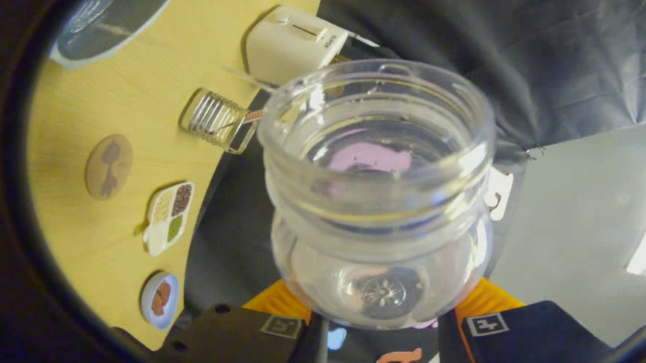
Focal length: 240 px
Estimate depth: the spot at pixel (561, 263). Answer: 74.0 cm.
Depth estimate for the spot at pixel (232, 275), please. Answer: 70.1 cm.
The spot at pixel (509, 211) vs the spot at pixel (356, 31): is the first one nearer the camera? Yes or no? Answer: No.
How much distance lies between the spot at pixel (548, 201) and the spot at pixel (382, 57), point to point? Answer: 122.0 cm.
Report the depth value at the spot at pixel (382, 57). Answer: 85.7 cm.
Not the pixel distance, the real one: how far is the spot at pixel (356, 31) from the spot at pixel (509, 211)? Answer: 124.6 cm.
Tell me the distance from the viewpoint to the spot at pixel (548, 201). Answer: 87.8 cm.
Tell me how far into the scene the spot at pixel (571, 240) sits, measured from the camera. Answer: 73.2 cm.
